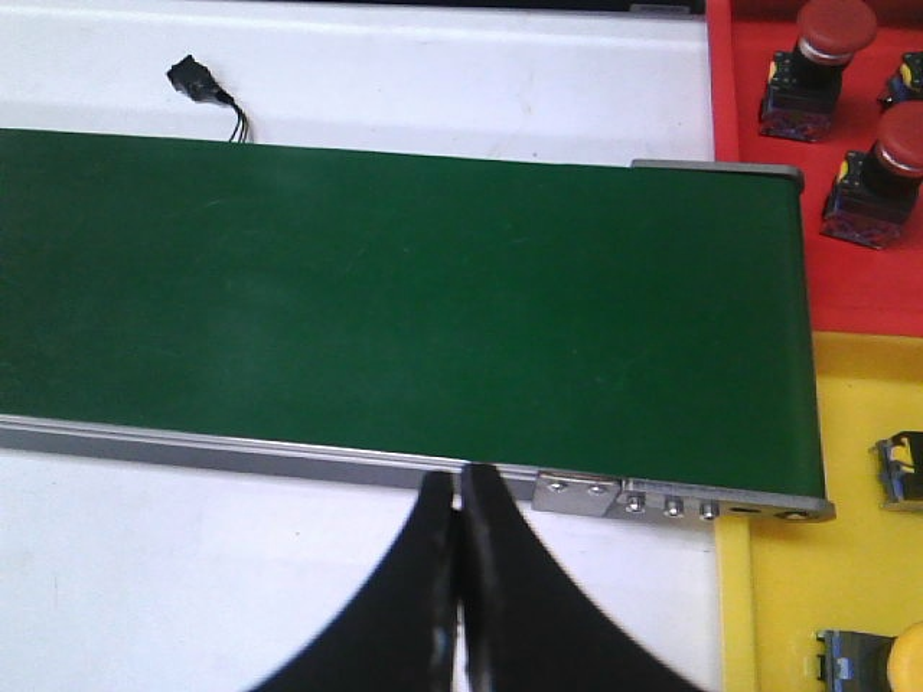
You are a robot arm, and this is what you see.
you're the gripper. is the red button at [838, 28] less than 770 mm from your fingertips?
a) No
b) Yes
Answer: b
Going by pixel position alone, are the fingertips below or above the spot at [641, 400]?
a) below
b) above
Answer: a
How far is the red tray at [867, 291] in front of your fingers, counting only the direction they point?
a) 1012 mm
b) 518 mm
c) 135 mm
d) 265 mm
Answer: d
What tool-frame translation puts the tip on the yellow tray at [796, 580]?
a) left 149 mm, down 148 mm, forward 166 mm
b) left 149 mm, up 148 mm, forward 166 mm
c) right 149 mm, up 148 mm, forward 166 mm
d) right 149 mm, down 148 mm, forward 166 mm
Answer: d
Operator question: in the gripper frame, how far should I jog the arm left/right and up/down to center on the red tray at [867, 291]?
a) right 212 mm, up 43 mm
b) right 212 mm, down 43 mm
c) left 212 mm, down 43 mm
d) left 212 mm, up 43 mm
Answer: b
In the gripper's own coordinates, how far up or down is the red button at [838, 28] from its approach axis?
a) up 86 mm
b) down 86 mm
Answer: a
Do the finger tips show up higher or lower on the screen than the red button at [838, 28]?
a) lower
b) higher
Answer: a
